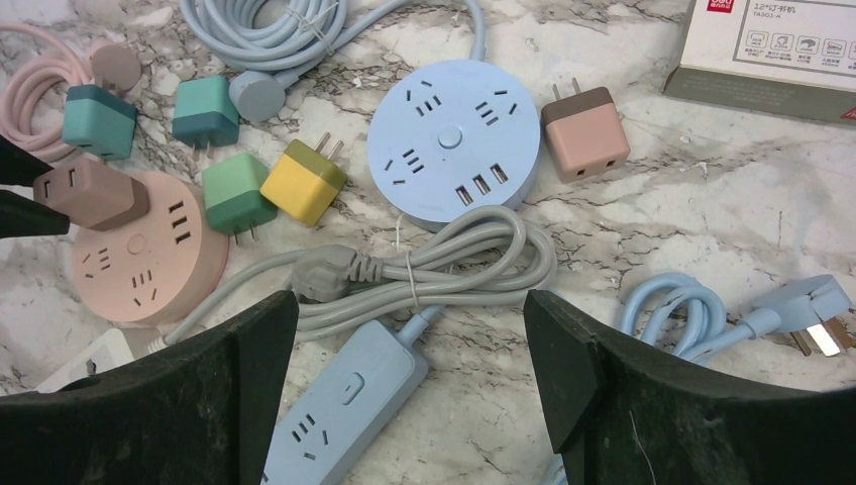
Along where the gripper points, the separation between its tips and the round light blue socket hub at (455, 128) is 0.145 m.
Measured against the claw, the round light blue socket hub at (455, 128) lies right.
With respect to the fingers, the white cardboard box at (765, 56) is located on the right.
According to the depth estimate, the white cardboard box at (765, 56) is 0.233 m from the camera.
